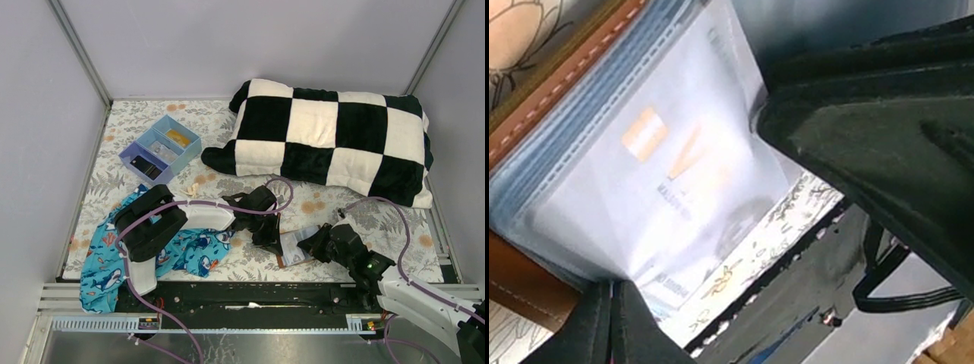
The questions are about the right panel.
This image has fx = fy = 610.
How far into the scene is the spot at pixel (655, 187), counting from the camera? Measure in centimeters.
13 centimeters.
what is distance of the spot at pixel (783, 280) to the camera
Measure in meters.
0.25 meters.
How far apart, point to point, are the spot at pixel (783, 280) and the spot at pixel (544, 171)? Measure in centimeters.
17 centimeters.
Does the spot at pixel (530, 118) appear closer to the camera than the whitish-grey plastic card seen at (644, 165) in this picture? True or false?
True.
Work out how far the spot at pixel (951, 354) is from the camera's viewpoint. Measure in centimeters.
361 centimeters.
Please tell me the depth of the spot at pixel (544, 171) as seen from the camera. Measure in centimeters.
10 centimeters.
